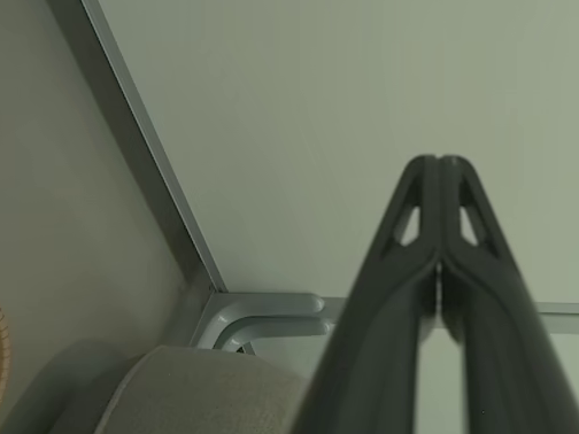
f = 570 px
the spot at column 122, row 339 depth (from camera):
87.2 cm.
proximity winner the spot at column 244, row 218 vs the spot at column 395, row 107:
The spot at column 395, row 107.
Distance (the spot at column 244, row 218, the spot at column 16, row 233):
27.7 cm.
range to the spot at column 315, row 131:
70.3 cm.
